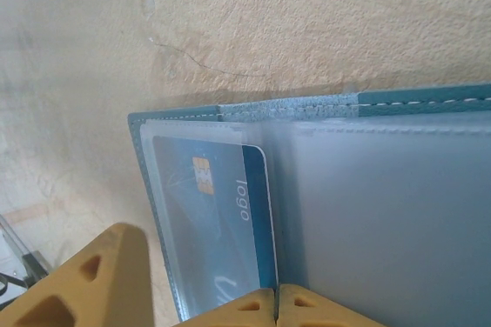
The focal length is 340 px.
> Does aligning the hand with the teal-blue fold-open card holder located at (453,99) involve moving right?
Yes.
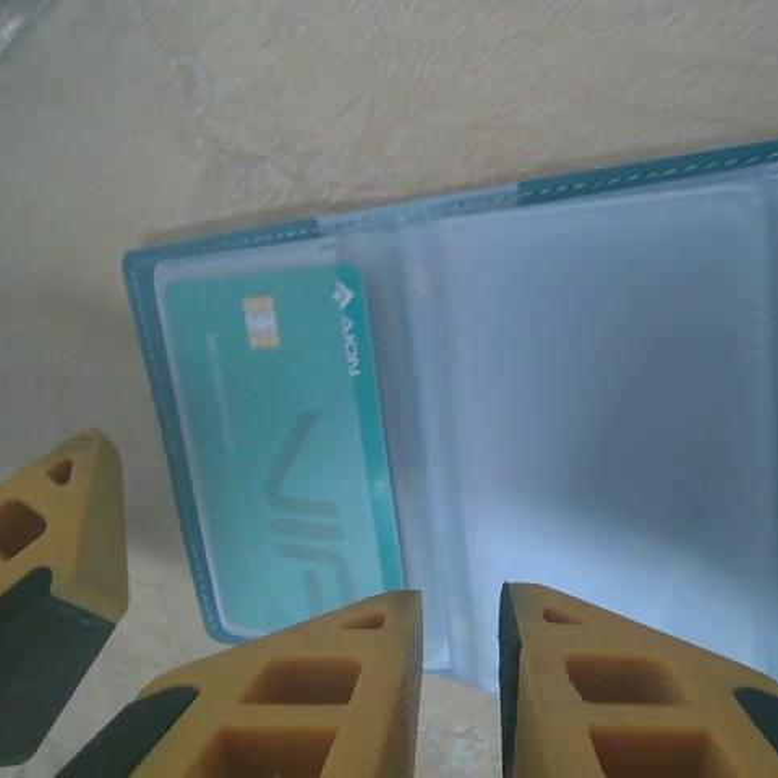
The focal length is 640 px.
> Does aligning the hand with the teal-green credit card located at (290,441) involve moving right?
No.
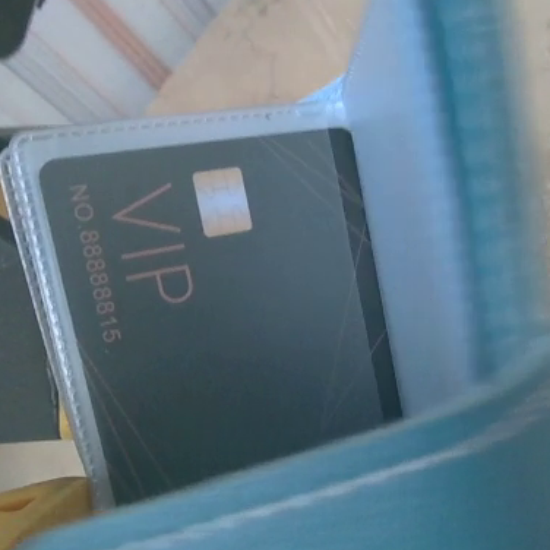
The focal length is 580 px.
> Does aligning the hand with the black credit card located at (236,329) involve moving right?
No.
